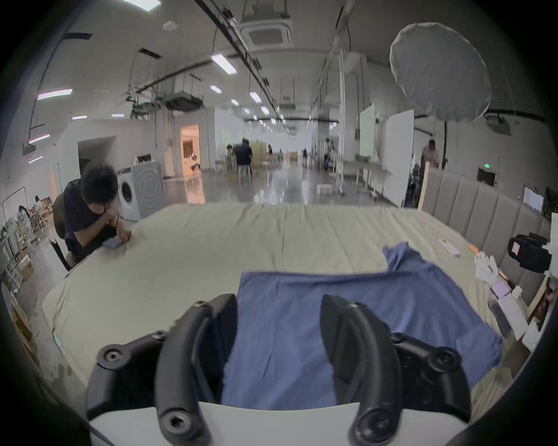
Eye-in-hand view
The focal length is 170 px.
distance camera to the spot at (x=339, y=86): 16.3 feet
camera-to-spot at (x=310, y=349) distance: 0.8 feet
the spot at (x=153, y=296) depth (from camera): 1.1 feet
the spot at (x=184, y=164) observed depth: 20.7 feet
Euclidean the spot at (x=184, y=164)–the spot at (x=293, y=298): 25.6 feet
the spot at (x=276, y=120) depth (from camera): 21.1 feet
the spot at (x=312, y=161) → the spot at (x=310, y=349) length: 24.1 feet
